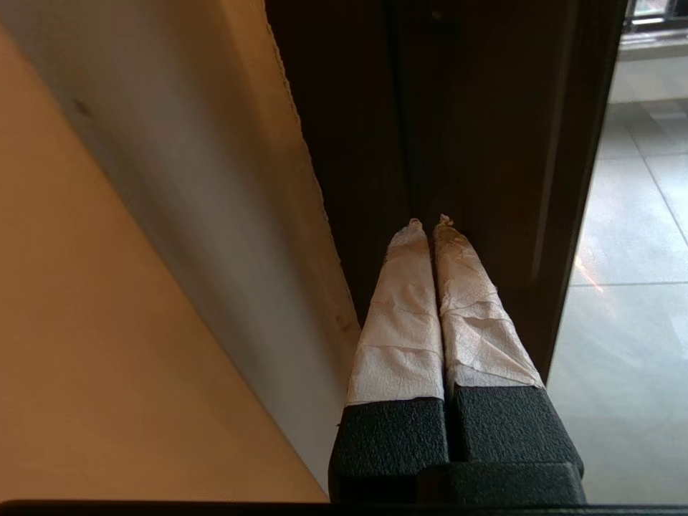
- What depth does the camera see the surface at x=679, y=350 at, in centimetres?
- approx. 108.8 centimetres
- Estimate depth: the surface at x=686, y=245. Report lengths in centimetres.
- approx. 127.9 centimetres
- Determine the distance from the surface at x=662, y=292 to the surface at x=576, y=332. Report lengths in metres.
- approx. 0.282 metres
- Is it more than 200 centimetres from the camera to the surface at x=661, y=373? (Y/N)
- N
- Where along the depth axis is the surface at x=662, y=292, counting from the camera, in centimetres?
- approx. 119.6 centimetres
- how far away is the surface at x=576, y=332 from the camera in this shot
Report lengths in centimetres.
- approx. 116.4 centimetres
